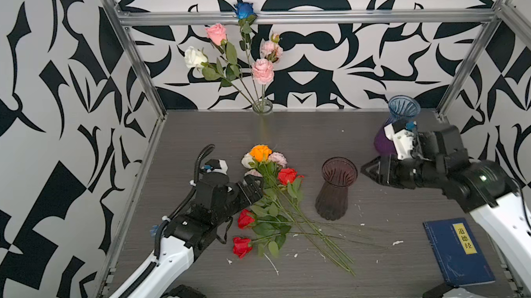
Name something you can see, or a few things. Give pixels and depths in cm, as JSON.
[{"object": "pink rose flower", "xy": [218, 33], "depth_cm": 84.2}, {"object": "maroon glass vase", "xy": [338, 173], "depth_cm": 84.4}, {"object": "blue rose flower", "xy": [245, 11], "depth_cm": 88.2}, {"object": "large pink peony flower", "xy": [262, 69], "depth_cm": 88.1}, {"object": "red rose", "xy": [287, 176], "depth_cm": 97.8}, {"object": "red rose", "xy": [241, 246], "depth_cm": 83.8}]
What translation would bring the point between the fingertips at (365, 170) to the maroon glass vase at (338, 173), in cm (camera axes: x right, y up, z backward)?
-4.1, -2.3, -13.9
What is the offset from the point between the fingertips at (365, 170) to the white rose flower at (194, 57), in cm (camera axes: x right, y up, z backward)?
-42.6, 28.6, -6.0
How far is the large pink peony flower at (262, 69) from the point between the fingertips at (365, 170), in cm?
42.3
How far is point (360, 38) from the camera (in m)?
1.043
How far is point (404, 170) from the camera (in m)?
0.595
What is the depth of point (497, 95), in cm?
96.7
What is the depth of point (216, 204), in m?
0.623
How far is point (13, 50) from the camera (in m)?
0.607
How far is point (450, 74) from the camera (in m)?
1.166
